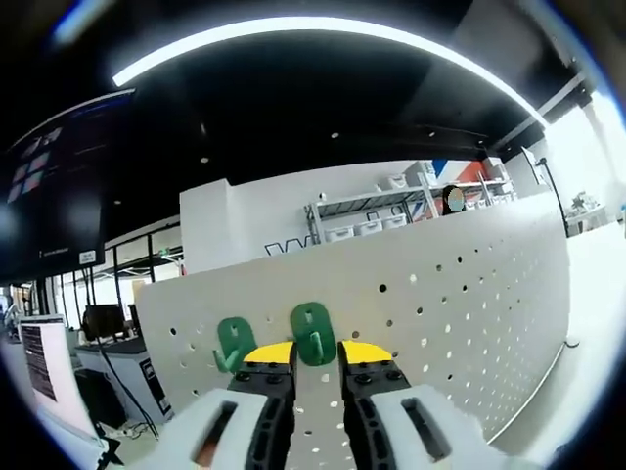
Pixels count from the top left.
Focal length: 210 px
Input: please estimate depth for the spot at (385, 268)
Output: Around 5.3 inches
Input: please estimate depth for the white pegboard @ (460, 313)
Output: Around 5.3 inches
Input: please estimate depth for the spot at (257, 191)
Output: Around 110.9 inches
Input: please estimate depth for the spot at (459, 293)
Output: Around 5.4 inches
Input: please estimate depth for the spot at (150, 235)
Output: Around 118.1 inches
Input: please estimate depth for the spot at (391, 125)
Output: Around 93.3 inches
